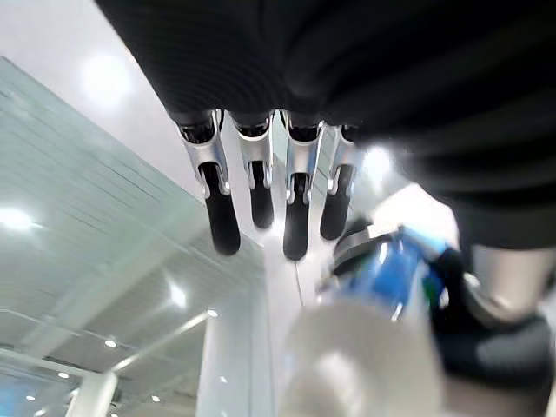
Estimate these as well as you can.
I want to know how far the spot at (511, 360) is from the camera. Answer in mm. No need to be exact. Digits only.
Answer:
135
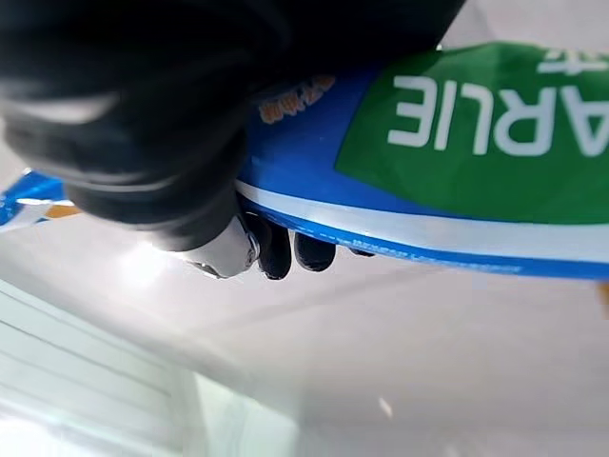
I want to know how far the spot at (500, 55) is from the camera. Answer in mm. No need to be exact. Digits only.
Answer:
74
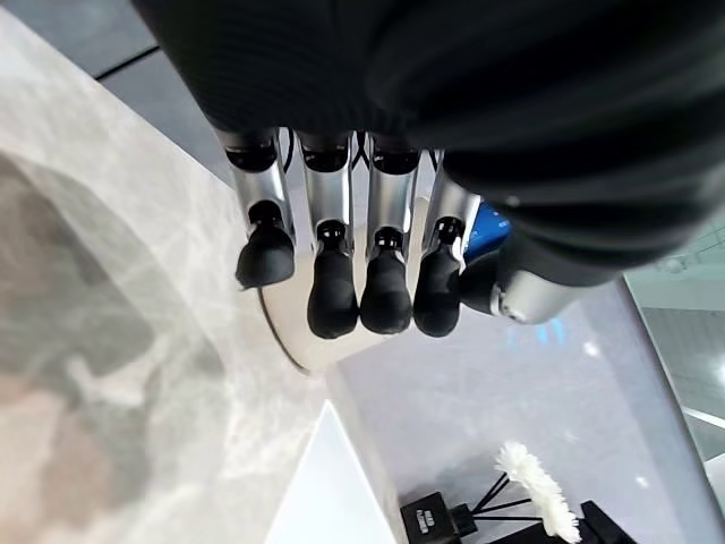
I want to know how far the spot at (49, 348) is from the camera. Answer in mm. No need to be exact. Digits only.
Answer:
77
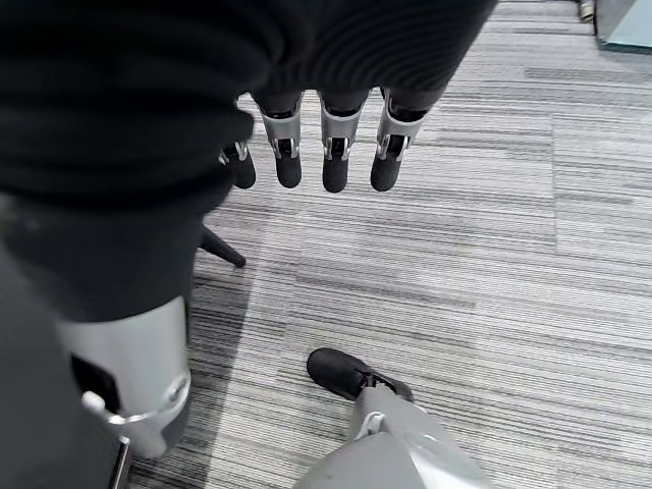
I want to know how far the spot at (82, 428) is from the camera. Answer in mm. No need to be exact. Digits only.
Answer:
290
